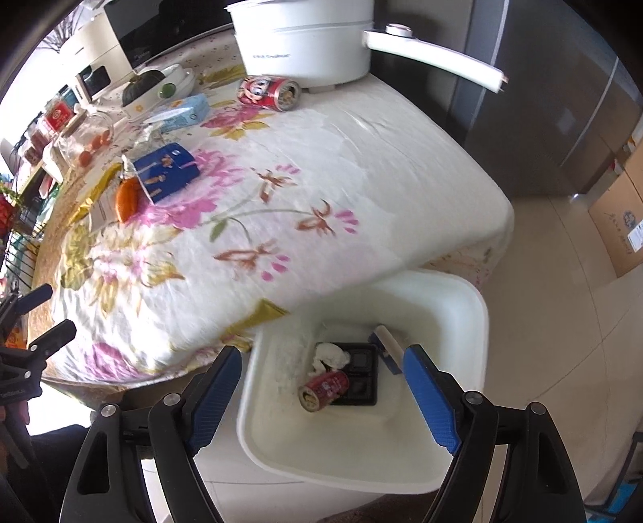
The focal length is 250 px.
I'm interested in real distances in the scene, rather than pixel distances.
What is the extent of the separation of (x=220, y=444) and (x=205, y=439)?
48.4 cm

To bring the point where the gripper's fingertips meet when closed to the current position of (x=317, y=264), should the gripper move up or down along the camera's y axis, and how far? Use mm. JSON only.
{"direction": "up", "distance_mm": 51}

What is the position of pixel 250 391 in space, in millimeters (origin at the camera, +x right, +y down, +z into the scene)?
(-67, 99, 206)

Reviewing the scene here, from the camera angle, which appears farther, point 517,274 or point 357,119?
point 517,274

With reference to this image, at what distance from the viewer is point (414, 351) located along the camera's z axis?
0.333 feet

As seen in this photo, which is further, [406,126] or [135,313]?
[406,126]

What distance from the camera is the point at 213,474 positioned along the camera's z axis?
15.18 inches

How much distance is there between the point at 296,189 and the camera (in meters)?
0.218

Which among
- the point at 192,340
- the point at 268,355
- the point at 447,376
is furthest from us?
the point at 268,355

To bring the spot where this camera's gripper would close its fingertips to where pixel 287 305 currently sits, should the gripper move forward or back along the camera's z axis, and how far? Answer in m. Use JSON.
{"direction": "forward", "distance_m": 0.051}

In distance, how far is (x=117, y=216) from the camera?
24.2cm

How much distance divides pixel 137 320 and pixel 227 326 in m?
0.106

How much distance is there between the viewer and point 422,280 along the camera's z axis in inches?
9.51

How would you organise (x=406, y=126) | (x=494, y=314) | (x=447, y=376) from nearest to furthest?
1. (x=447, y=376)
2. (x=406, y=126)
3. (x=494, y=314)

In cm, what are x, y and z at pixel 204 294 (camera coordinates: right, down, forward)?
(-9.6, 0.9, 18.5)

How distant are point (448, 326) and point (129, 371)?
37.8cm

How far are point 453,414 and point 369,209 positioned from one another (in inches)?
6.92

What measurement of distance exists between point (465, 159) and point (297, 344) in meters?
0.323

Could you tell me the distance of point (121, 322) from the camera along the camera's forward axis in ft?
0.624

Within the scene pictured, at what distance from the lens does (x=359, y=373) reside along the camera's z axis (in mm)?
417

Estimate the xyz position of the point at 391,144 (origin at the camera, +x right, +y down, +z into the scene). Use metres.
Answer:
(0.076, -0.154, 0.237)

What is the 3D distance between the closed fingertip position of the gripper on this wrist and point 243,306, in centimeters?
8.0

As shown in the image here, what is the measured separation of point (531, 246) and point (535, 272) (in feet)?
0.254

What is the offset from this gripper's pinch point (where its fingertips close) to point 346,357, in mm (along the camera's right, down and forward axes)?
(40, 93, 287)

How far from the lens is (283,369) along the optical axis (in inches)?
11.27

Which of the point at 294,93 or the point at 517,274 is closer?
the point at 294,93

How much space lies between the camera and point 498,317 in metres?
0.449
